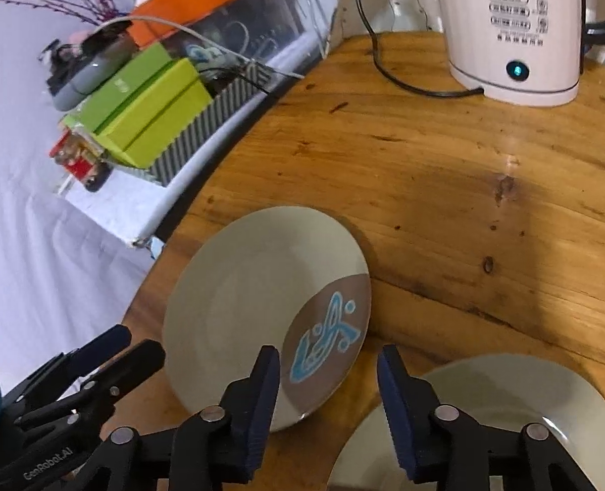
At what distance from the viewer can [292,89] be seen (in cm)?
36.6

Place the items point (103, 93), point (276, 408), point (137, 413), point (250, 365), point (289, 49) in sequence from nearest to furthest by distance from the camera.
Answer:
point (276, 408) < point (250, 365) < point (137, 413) < point (103, 93) < point (289, 49)

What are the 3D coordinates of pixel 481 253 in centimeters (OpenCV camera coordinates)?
(10.5, 0.3, 16.1)

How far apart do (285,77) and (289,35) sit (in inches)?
5.46

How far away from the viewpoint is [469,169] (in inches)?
7.67

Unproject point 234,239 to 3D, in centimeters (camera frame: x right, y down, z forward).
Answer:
(-5.1, -0.5, 22.7)

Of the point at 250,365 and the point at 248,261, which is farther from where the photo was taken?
the point at 248,261

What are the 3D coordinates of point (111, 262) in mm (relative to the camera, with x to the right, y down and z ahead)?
(-690, 46, 969)

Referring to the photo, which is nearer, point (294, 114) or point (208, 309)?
point (208, 309)

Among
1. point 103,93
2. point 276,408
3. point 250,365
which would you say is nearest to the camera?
point 276,408

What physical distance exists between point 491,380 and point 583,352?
0.063 metres

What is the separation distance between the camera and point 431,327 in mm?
153

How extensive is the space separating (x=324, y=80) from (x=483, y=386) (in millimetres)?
362

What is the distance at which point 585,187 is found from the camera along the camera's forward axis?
0.148m

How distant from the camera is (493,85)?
213 mm

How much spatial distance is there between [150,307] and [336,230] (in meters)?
0.187

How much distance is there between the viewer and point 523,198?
0.544 ft

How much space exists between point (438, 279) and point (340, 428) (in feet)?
0.330

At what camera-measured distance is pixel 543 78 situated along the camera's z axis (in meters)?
0.176

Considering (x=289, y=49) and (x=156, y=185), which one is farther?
(x=289, y=49)

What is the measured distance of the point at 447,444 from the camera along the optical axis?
0.060 metres

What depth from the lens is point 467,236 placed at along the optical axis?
0.560ft

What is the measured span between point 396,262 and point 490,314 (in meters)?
0.065
